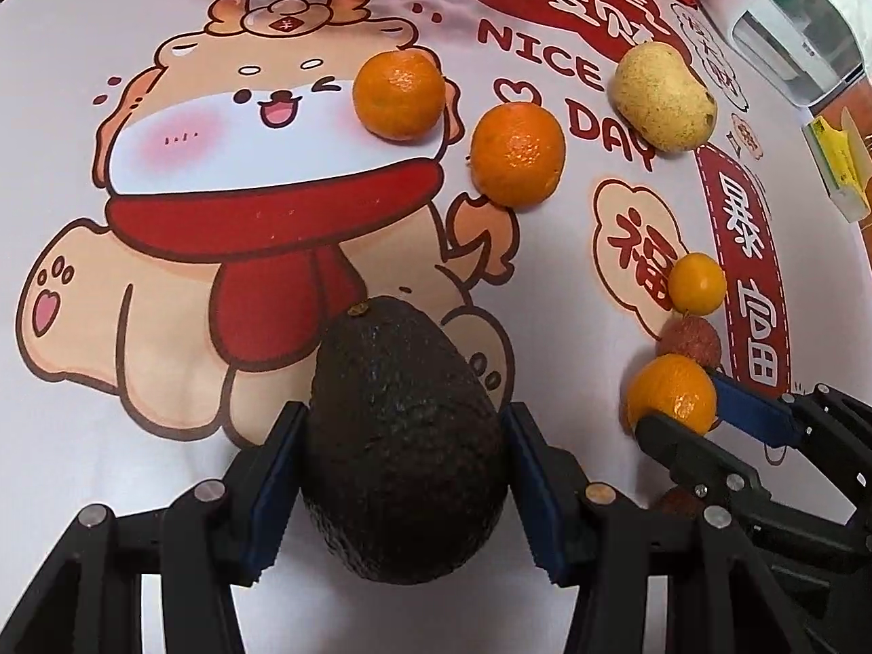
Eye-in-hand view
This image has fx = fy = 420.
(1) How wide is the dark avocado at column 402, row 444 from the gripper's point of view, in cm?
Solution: 5.1 cm
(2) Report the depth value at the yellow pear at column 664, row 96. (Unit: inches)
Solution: 7.0 in
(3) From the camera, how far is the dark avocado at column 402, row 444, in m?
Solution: 0.088 m
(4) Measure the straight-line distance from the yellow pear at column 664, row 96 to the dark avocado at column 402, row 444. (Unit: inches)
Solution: 9.0 in
